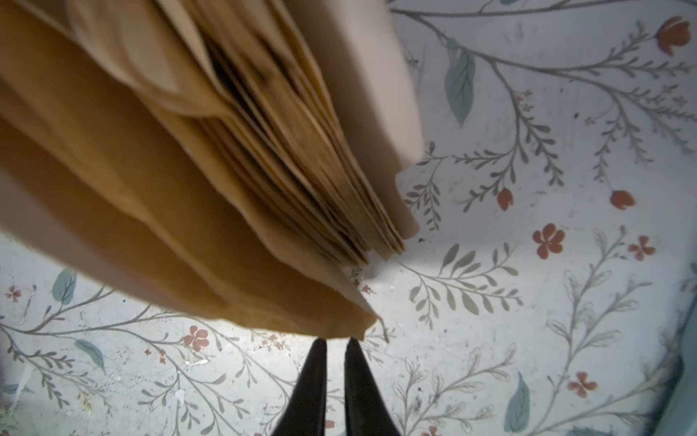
Q: Looking at this photo, what's the depth of the spot at pixel (568,388)?
A: 5.4 in
Q: Between the spot at pixel (535,286) and the spot at pixel (224,402), which is nearer the lens?
A: the spot at pixel (535,286)
Q: Which is nearer in depth, the spot at pixel (477,412) or the spot at pixel (587,51)?
A: the spot at pixel (587,51)
Q: What is the depth value of the spot at pixel (497,331)?
A: 5.4 in
Q: Along the viewing direction, how far away is the spot at pixel (414,391)?
A: 5.7 in
